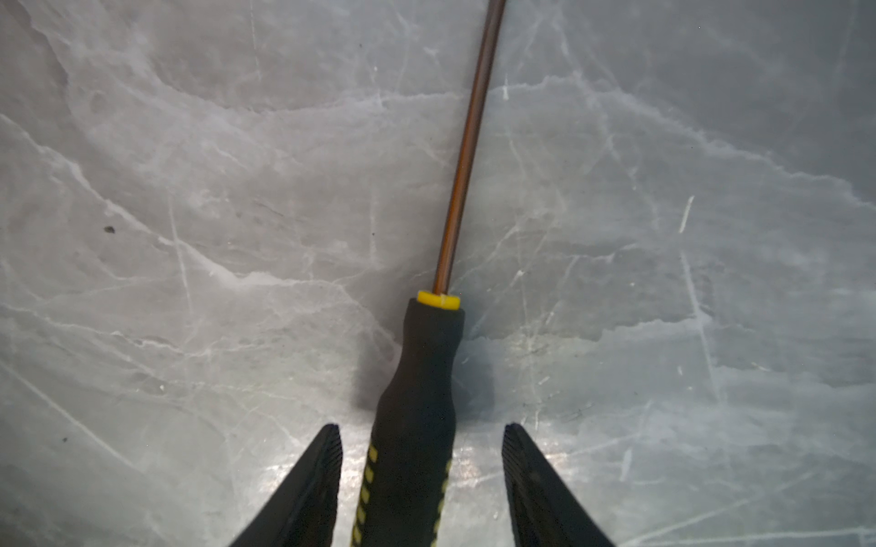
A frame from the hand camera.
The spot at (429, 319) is 1.7 centimetres above the floor.
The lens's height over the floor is 10.5 centimetres.
